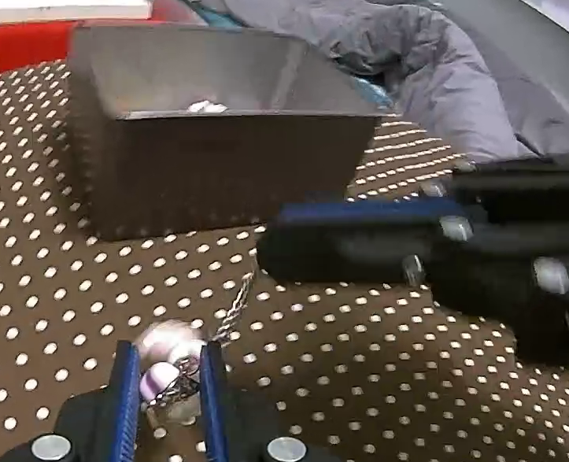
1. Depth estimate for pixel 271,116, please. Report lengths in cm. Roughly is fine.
20 cm
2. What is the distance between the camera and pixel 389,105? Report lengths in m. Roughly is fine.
1.20 m
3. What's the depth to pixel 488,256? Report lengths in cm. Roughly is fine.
9 cm
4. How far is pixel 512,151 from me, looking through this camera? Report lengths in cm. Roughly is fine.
87 cm
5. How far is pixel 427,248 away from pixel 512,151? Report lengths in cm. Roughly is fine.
89 cm
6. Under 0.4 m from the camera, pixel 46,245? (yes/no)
yes
